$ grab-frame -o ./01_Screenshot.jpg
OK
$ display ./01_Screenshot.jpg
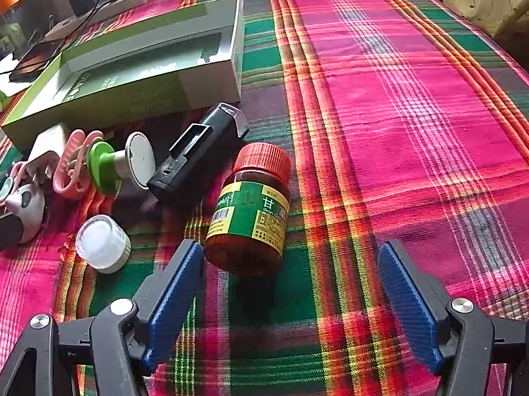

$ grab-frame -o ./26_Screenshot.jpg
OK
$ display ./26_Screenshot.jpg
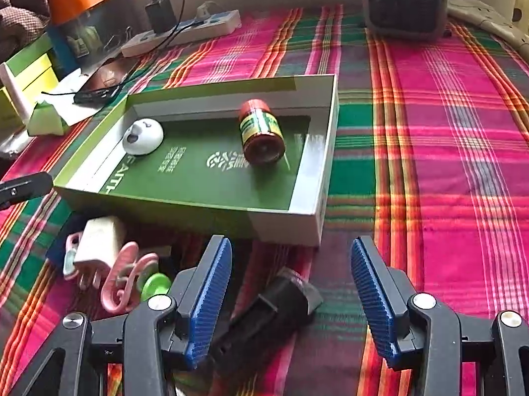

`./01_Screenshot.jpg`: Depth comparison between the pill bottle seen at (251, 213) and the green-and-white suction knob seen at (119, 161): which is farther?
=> The green-and-white suction knob.
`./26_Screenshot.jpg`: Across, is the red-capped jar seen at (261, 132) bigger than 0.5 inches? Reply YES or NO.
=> YES.
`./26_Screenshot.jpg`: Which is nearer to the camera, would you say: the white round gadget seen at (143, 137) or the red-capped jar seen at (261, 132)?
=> The red-capped jar.
